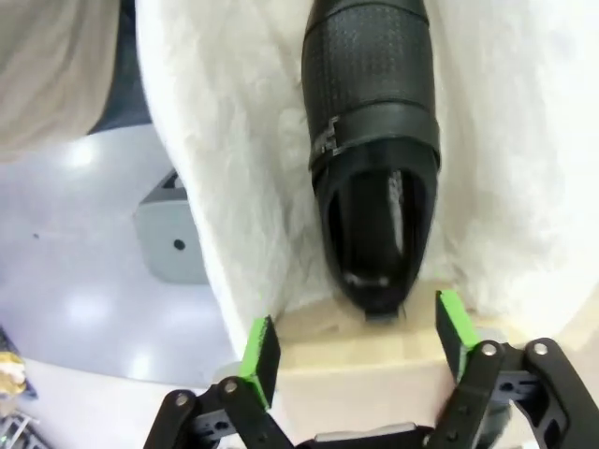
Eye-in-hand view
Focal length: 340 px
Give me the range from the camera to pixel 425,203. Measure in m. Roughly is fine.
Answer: 0.19 m, roughly.
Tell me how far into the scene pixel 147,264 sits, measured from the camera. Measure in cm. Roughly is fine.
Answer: 94 cm or so.
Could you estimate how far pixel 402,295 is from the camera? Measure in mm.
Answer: It's 218 mm away.
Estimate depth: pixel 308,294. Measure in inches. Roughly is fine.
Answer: Approximately 11 in.
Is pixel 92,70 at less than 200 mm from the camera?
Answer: No
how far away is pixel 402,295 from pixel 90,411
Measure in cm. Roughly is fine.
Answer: Straight line: 306 cm.
